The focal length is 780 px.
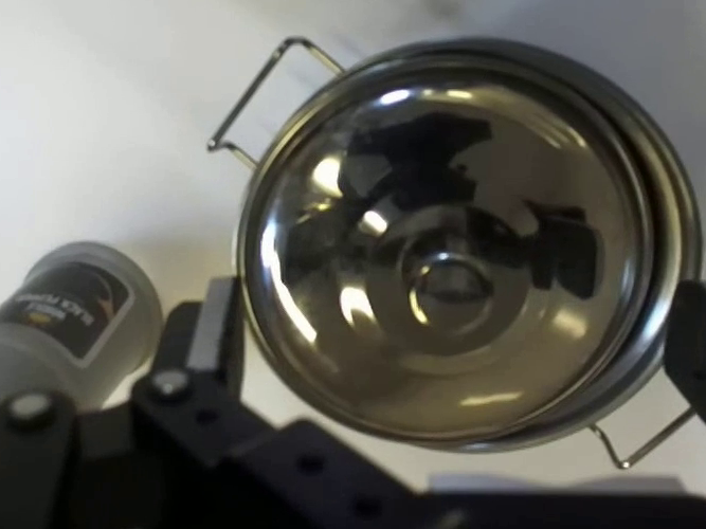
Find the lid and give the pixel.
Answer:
(453,368)

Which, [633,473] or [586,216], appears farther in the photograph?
[633,473]

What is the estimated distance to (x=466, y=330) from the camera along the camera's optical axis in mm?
182

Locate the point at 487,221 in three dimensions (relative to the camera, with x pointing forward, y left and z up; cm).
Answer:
(17.7, -3.0, 1.0)

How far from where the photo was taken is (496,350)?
181 mm

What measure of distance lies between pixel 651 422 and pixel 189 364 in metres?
0.161

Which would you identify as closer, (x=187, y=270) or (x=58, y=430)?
(x=58, y=430)

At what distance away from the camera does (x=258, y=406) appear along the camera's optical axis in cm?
25.1

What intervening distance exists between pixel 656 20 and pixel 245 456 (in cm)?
15.3

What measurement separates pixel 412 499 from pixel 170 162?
159 mm

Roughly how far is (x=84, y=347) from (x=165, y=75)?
0.257ft

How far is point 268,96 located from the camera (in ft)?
0.695

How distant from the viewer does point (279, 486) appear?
3.49 inches

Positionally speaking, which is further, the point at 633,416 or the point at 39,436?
the point at 633,416

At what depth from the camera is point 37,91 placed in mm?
222

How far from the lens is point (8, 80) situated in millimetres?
222

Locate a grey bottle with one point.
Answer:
(61, 326)

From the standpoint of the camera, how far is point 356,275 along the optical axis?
18.3 cm

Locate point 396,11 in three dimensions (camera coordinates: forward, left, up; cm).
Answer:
(19.8, -1.1, 6.5)
